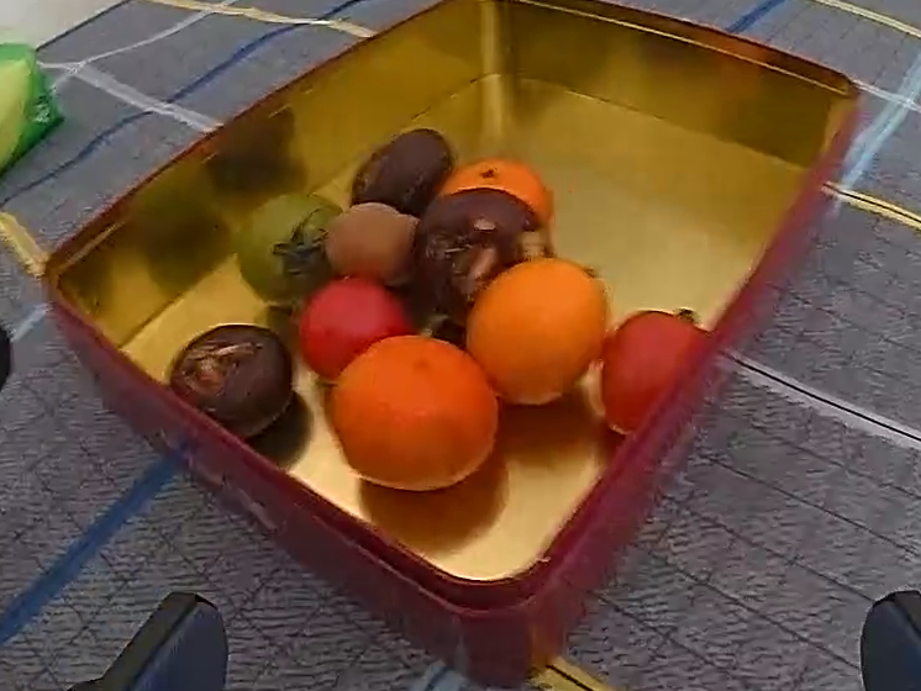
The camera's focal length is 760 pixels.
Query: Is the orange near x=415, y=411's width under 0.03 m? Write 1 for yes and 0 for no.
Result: 0
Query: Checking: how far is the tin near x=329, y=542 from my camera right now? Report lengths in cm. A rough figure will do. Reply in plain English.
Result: From where the picture was taken, the tin near x=329, y=542 is about 15 cm away.
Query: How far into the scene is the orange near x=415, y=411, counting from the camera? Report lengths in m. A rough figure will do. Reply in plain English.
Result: From where the picture was taken, the orange near x=415, y=411 is about 0.18 m away.
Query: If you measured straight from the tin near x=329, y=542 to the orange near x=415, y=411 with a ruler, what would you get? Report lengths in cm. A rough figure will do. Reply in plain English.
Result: The segment joining the tin near x=329, y=542 and the orange near x=415, y=411 has a length of 4 cm.
